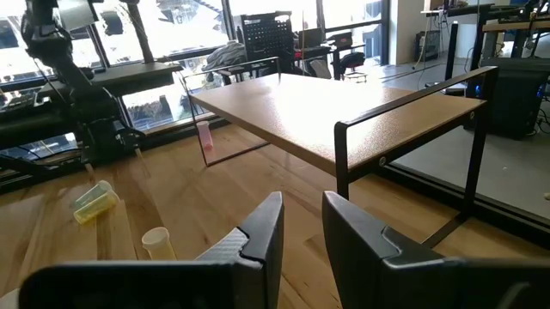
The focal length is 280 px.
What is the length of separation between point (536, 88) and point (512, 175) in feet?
2.531

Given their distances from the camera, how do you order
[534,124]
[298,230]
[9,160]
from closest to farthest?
[298,230] → [9,160] → [534,124]

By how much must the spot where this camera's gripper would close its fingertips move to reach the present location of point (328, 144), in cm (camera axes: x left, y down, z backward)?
(-2.9, -2.7, -12.3)

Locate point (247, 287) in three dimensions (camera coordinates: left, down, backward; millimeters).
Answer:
(5, 20, -41)

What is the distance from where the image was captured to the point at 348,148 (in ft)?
0.724

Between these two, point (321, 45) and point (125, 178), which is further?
point (321, 45)

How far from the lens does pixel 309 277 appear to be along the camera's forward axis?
0.295 metres

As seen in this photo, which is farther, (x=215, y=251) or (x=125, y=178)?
(x=125, y=178)

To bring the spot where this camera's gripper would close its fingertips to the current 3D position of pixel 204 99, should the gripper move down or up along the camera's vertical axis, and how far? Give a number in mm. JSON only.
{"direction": "up", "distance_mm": 110}

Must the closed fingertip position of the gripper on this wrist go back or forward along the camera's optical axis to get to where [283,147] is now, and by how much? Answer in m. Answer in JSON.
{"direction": "forward", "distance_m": 0.152}

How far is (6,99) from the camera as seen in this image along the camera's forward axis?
1047 millimetres

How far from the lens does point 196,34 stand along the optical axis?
3539mm

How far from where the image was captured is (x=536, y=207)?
5.099ft

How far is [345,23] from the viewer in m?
4.801

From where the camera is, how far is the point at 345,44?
111.65 inches

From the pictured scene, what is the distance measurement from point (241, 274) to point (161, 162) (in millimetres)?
637

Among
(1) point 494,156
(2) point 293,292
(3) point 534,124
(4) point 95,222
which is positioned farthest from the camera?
(3) point 534,124

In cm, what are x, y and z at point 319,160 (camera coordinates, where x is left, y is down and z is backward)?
(-3.0, 0.4, -21.8)

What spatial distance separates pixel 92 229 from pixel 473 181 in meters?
0.533

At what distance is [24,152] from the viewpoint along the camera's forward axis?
83.6 centimetres

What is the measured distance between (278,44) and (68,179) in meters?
2.080

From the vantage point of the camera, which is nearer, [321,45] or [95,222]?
[95,222]

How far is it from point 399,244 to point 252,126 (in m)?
0.256

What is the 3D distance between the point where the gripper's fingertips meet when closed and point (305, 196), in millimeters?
331

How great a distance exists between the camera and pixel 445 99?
0.302m

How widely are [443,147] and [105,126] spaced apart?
8.119ft

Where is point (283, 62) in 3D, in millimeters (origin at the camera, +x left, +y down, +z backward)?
(-20, -817, -2443)
